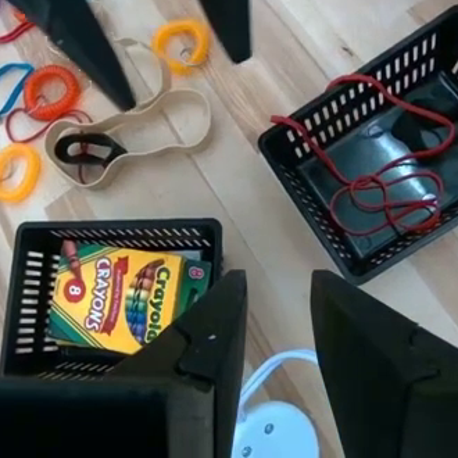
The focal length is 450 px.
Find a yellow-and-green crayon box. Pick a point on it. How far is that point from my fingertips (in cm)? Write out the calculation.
Where the fingertips would meet: pixel (280, 287), depth: about 10.9 cm
Yellow-and-green crayon box: pixel (126, 289), depth: about 31.4 cm
Forward = object depth - fingertip depth = 31.4 - 10.9 = 20.5 cm
Right of the fingertips: about -8.7 cm
Down from the fingertips: about 3.6 cm
Total distance = sqrt(forward^2 + right^2 + down^2) = sqrt(20.5^2 + (-8.7)^2 + 3.6^2) = 22.6 cm
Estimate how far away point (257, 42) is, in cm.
36.9
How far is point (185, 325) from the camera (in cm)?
7.5
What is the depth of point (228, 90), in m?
0.37
